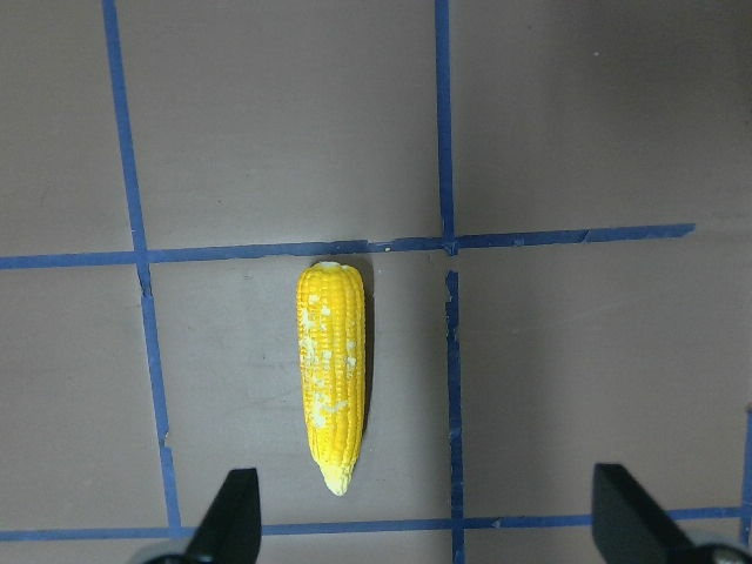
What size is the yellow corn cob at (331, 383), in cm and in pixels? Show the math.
Actual size ≈ 17.9 cm
Opposite edges: (331, 262), (331, 490)
Apparent size = 490 - 262 = 228 px
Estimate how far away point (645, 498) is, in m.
0.124
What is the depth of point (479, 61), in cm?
39.2
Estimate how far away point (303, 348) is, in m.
0.391
